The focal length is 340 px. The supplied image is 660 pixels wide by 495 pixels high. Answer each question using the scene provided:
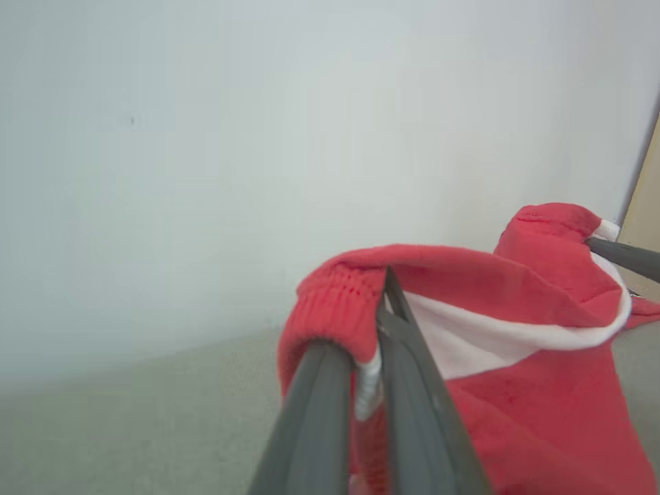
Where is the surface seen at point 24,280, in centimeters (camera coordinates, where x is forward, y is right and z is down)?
(40.3, -36.0, 3.9)

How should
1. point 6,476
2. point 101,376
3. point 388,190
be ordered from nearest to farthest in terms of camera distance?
point 6,476 → point 101,376 → point 388,190

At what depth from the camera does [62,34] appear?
358mm

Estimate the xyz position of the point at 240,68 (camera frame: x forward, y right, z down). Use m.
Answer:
(0.446, -0.120, -0.240)

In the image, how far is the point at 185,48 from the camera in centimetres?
41.3

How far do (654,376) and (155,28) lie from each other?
727 millimetres

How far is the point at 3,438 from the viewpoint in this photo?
0.301 m

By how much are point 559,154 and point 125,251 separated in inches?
36.03

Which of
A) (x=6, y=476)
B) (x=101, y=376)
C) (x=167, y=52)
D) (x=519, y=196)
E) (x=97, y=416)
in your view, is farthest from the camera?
(x=519, y=196)

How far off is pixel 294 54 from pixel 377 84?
147 millimetres

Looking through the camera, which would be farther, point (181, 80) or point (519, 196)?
point (519, 196)

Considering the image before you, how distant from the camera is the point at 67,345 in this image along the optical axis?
442mm

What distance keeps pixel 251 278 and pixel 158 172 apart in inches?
7.84

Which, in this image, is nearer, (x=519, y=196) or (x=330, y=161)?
(x=330, y=161)

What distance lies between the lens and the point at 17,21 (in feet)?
1.109

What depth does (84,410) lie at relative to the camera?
1.110ft

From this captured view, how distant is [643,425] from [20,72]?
0.733 m

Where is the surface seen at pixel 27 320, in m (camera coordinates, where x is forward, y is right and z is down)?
(0.415, -0.366, 0.088)

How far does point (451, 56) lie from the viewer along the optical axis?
0.594 metres

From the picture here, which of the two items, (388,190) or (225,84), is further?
(388,190)

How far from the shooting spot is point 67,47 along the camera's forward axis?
14.28 inches

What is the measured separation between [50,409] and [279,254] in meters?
0.319

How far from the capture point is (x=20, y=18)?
0.338 m
